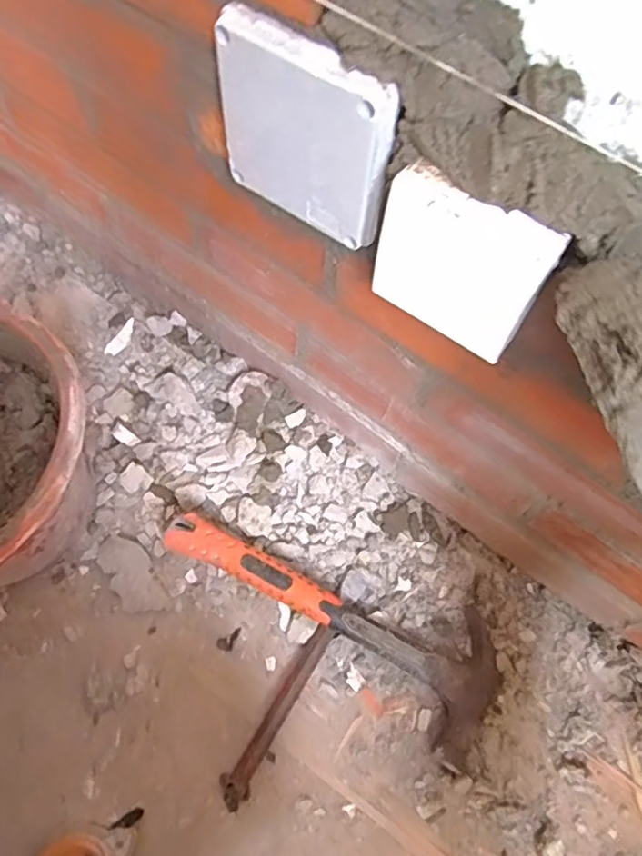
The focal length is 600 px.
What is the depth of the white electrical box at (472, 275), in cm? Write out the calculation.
Endpoints: (390, 185), (551, 274)
Physical size ~ 9.9 cm
Size in pixels = sqrt((551 - 390)**2 + (274 - 185)**2) = 184 px
Depth = focal length * physical size / size in pixels = 600 * 9.9 / 184 = 32.3 cm
